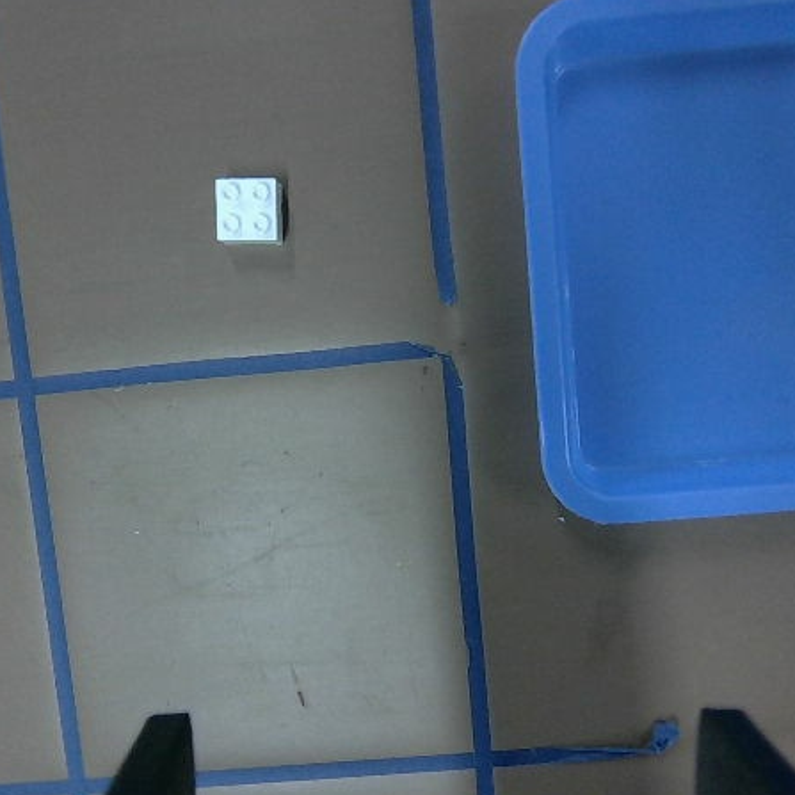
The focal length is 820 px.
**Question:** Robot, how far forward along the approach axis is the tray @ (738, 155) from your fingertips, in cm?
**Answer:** 29.7 centimetres.

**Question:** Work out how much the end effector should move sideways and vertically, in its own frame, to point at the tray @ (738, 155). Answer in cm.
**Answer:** 17.2 centimetres right, then 16.7 centimetres up.

